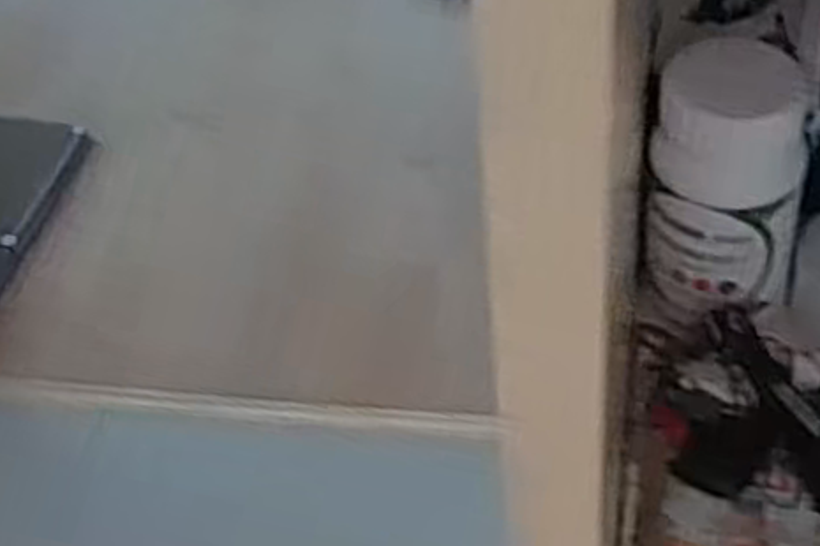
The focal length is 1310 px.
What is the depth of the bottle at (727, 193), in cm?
49.6
